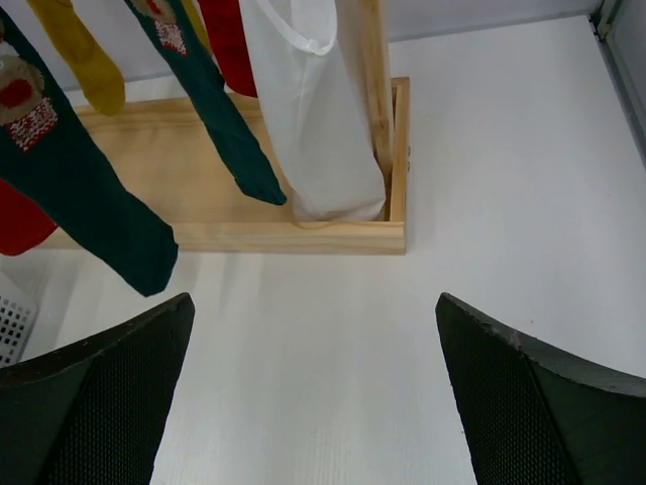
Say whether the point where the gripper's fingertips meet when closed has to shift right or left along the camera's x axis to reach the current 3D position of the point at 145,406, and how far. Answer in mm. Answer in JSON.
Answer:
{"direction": "left", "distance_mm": 45}

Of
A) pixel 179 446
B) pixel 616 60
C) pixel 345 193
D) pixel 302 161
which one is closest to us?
pixel 302 161

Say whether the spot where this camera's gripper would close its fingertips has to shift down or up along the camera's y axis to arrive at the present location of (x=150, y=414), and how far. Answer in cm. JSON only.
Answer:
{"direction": "down", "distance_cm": 2.8}

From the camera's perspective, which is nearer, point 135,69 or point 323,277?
point 323,277

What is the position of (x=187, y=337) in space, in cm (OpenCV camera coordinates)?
(-4.9, 3.3, 14.3)

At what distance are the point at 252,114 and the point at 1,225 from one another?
13.78 inches

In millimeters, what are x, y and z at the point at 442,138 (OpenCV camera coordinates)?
(160, -143, 528)

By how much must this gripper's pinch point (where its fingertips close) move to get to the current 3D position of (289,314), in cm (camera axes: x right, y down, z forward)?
(-3.5, 6.0, 31.1)

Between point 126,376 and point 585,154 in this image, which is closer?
point 126,376

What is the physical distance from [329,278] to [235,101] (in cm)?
30.5

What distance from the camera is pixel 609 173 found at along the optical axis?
45.7cm

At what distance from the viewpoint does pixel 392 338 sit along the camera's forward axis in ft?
1.388

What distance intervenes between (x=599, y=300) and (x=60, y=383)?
46.3cm

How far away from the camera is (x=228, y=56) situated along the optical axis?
1.378ft

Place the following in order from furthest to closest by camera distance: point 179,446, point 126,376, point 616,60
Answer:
point 616,60 → point 179,446 → point 126,376

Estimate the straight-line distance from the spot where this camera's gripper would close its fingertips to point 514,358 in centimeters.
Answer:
7.6

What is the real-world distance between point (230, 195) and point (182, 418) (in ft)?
0.947

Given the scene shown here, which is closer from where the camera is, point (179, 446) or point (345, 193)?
point (345, 193)

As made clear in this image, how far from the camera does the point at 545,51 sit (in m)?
0.562

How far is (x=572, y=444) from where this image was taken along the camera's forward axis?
0.230 feet

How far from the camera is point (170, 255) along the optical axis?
401 mm

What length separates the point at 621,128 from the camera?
0.481 meters

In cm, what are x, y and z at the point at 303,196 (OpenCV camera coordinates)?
(-2.0, -4.9, 39.6)

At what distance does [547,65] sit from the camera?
1.805 feet

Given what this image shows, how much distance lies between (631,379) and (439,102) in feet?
1.785

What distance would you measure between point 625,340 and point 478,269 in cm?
14.8

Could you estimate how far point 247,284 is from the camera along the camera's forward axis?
0.489 metres
